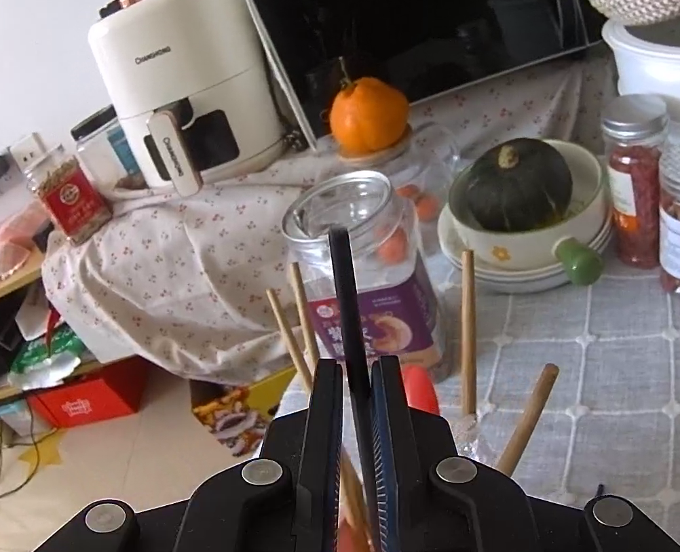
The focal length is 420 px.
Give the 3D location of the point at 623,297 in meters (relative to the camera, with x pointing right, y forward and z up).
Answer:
(0.247, 0.390, -0.023)

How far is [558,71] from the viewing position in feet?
1.966

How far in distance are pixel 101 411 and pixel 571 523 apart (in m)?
1.132

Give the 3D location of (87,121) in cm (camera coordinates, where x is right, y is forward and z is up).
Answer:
(-43.5, 75.2, 25.7)

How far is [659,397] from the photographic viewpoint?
0.307m

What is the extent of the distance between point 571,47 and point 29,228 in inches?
38.34

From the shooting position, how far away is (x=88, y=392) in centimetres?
97.6

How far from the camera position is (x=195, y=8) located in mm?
574

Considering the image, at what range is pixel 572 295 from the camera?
16.38 inches

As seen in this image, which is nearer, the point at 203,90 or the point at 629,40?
the point at 629,40

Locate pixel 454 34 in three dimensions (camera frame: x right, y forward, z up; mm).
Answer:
(138, 543, 289)

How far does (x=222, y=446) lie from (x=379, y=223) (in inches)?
27.09

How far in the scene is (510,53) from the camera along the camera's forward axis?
1.835 feet

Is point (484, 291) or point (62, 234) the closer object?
point (484, 291)

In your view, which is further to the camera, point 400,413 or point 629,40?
point 629,40

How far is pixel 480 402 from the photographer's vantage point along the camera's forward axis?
375 millimetres

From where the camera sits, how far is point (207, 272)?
699 mm

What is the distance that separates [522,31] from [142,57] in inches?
19.58

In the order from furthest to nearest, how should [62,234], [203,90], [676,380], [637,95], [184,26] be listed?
1. [62,234]
2. [203,90]
3. [184,26]
4. [637,95]
5. [676,380]

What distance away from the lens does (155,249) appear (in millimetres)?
699

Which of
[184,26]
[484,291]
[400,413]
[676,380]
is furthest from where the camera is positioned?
[184,26]

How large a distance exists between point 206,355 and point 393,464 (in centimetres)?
72.5

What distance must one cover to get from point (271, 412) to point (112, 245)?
1.221 ft
